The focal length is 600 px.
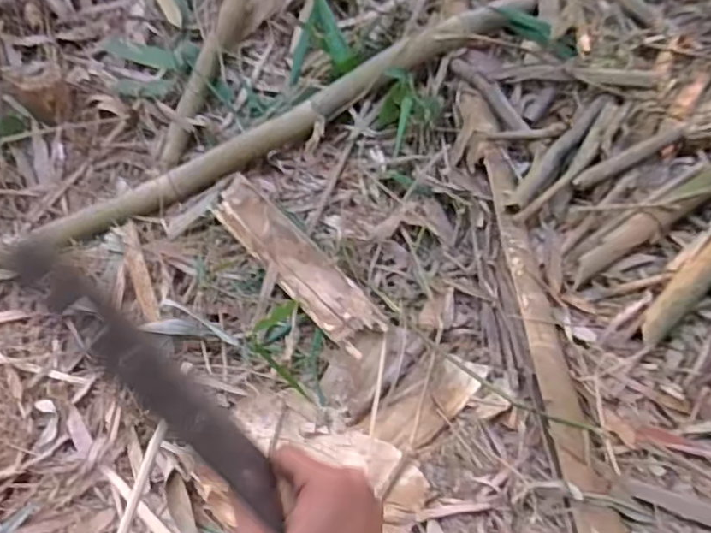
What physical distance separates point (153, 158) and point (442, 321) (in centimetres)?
75.7

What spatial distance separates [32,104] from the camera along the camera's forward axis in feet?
4.440

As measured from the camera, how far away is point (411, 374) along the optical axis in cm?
107.1

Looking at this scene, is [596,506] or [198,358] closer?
[596,506]

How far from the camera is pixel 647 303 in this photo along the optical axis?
1.050 m

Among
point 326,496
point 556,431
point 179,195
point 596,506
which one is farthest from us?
point 179,195

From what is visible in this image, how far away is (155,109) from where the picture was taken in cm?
144.9

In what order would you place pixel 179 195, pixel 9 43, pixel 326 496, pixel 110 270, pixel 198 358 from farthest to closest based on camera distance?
1. pixel 9 43
2. pixel 179 195
3. pixel 110 270
4. pixel 198 358
5. pixel 326 496

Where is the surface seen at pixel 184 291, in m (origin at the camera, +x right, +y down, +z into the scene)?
(-0.343, 0.052, 1.170)

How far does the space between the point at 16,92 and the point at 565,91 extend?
1214 millimetres

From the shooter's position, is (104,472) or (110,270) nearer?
(104,472)

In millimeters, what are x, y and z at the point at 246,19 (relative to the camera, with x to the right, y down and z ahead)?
(-286, -614, 1615)

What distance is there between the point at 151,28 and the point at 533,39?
91.1cm

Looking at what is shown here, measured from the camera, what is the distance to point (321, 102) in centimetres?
141.1

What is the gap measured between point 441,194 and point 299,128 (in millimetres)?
364

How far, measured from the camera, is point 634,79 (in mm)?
1396

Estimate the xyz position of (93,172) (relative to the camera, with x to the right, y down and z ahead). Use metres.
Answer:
(-0.620, -0.218, 1.398)

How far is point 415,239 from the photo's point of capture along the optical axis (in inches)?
48.28

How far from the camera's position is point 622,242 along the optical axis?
1.132 meters

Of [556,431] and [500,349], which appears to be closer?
[556,431]

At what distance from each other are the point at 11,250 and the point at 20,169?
245 millimetres

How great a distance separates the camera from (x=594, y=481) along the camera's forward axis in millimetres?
817

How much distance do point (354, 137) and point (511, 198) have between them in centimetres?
38.5
